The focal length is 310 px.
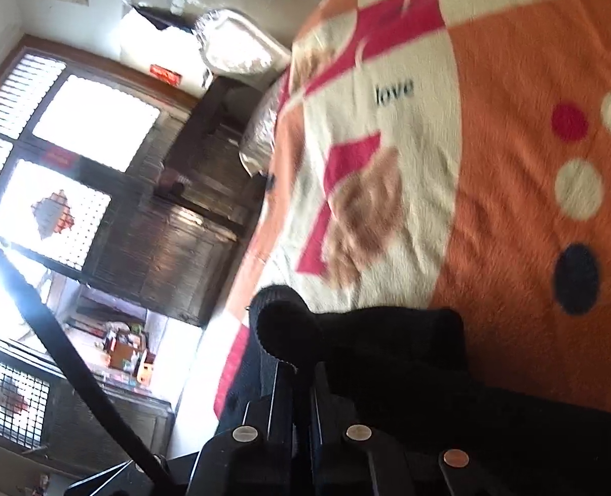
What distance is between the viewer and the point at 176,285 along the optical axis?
229.9cm

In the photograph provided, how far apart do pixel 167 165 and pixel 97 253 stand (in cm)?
105.1

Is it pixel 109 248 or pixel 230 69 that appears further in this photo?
pixel 109 248

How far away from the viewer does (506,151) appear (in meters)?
0.16

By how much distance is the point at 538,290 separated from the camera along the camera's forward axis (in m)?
0.12

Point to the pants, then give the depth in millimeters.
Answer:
(285, 323), 107 millimeters

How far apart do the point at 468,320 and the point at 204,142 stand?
1793 millimetres

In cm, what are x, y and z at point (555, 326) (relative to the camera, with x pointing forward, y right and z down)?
(10.5, 11.6, 3.1)

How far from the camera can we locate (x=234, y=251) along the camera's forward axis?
2.52m

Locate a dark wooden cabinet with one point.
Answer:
[189, 217]

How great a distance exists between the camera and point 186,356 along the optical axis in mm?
2520

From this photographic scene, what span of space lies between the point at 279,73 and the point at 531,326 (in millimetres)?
1809

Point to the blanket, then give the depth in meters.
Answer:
(518,85), 0.158 meters

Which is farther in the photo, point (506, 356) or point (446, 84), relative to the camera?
point (446, 84)

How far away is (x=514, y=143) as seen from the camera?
157 mm

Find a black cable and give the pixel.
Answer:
(52, 328)

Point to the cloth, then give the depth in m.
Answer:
[518, 429], 0.084 m

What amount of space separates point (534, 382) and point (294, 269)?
0.894 ft

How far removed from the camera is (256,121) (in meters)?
1.46

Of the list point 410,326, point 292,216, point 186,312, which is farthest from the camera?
point 186,312

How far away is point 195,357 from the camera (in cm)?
238.5

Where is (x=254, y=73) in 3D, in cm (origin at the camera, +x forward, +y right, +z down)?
(160.9, -28.5, -104.9)
